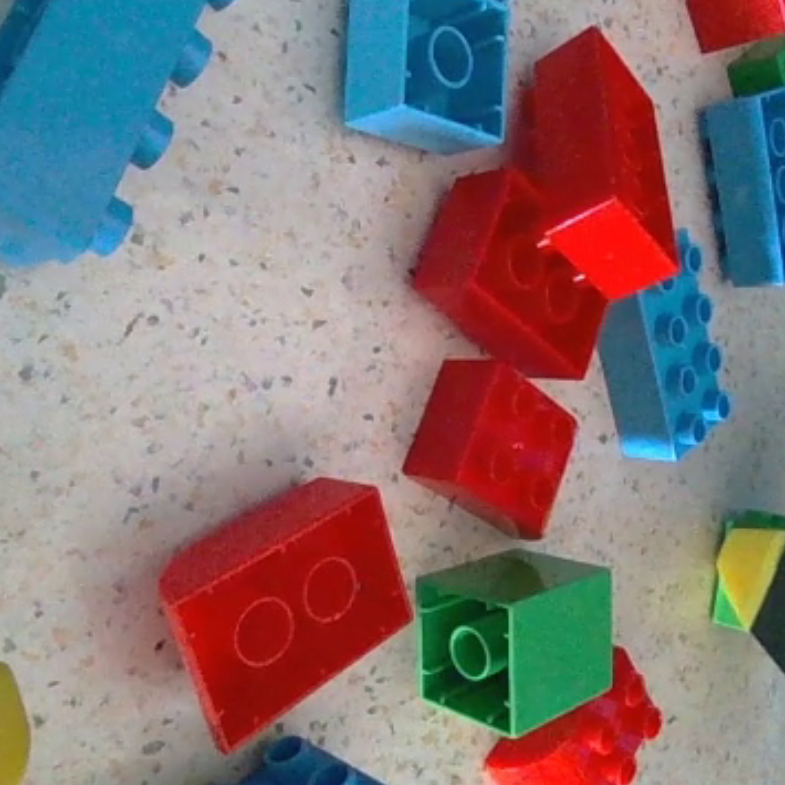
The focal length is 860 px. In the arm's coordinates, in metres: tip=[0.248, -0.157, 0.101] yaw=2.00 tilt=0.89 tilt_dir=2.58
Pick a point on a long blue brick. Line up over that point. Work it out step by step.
Long blue brick: at (51, 118)
Where the gripper would land: (94, 570)
Offset right in the picture: about -0.019 m
Offset up in the picture: about 0.072 m
Picture right, in the arm's axes = (cos(yaw), sin(yaw)) = (cos(2.00), sin(2.00)) = (-0.416, 0.909)
Picture up, in the arm's axes = (-sin(yaw), cos(yaw)) = (-0.909, -0.416)
Move = offset right * picture right + offset up * picture up = -0.019 * (-0.416, 0.909) + 0.072 * (-0.909, -0.416) = (-0.058, -0.047) m
Goal = tip + move = (0.248, -0.157) + (-0.058, -0.047) = (0.190, -0.204) m
Distance to move = sqrt((-0.058)^2 + (-0.047)^2) = 0.075 m
Lined up before moving (within 0.02 m)? 0.075 >= 0.02, so no
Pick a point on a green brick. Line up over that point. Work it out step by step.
Green brick: at (514, 622)
Where the gripper would land: (94, 570)
Offset right in the picture: about 0.081 m
Offset up in the picture: about -0.020 m
Picture right, in the arm's axes = (cos(yaw), sin(yaw)) = (cos(2.00), sin(2.00)) = (-0.416, 0.909)
Picture up, in the arm's axes = (-sin(yaw), cos(yaw)) = (-0.909, -0.416)
Move = offset right * picture right + offset up * picture up = 0.081 * (-0.416, 0.909) + (-0.020) * (-0.909, -0.416) = (-0.016, 0.082) m
Goal = tip + move = (0.248, -0.157) + (-0.016, 0.082) = (0.232, -0.075) m
Distance to move = sqrt((-0.016)^2 + 0.082^2) = 0.084 m
Lined up before moving (within 0.02 m)? 0.084 >= 0.02, so no
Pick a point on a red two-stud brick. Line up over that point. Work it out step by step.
Red two-stud brick: at (494, 438)
Where the gripper would land: (94, 570)
Offset right in the picture: about 0.087 m
Offset up in the picture: about 0.020 m
Picture right, in the arm's axes = (cos(yaw), sin(yaw)) = (cos(2.00), sin(2.00)) = (-0.416, 0.909)
Picture up, in the arm's axes = (-sin(yaw), cos(yaw)) = (-0.909, -0.416)
Move = offset right * picture right + offset up * picture up = 0.087 * (-0.416, 0.909) + 0.020 * (-0.909, -0.416) = (-0.054, 0.071) m
Goal = tip + move = (0.248, -0.157) + (-0.054, 0.071) = (0.194, -0.086) m
Distance to move = sqrt((-0.054)^2 + 0.071^2) = 0.089 m
Lined up before moving (within 0.02 m)? 0.089 >= 0.02, so no
